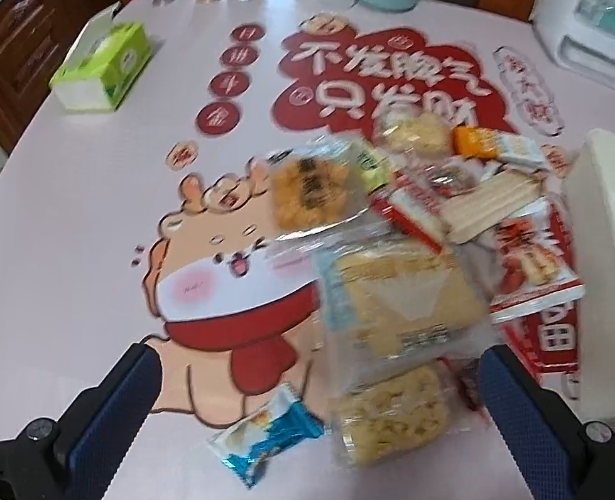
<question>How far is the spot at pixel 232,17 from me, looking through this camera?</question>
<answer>Depth: 55.9 centimetres.</answer>
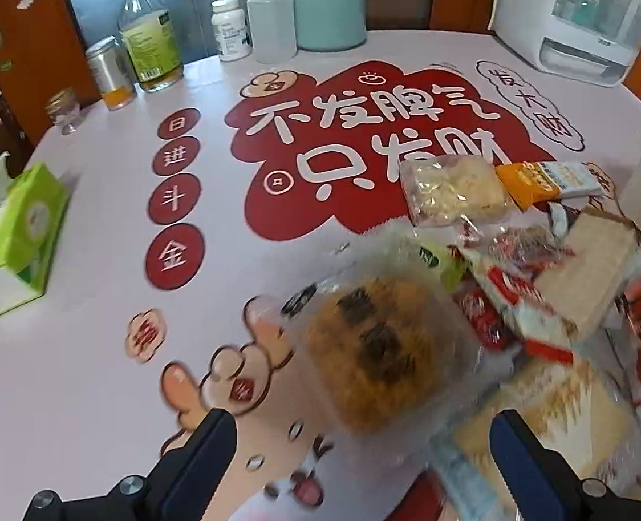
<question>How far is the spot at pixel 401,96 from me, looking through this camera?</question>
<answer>Depth: 37.4 centimetres.</answer>
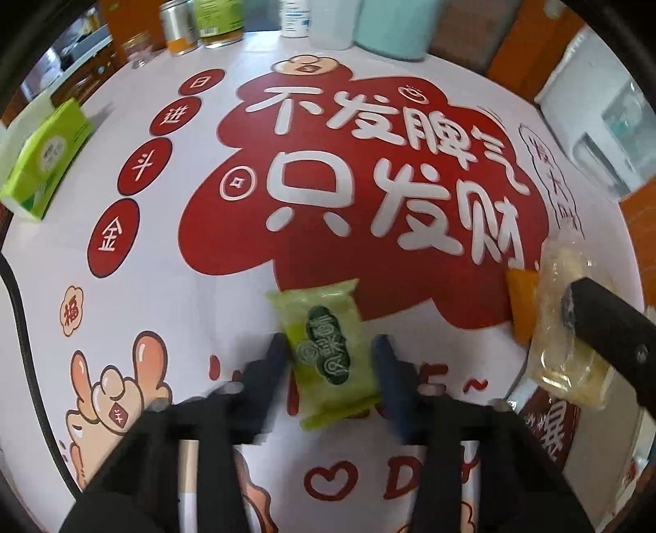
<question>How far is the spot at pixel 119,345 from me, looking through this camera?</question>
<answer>Depth: 11.5 centimetres.</answer>
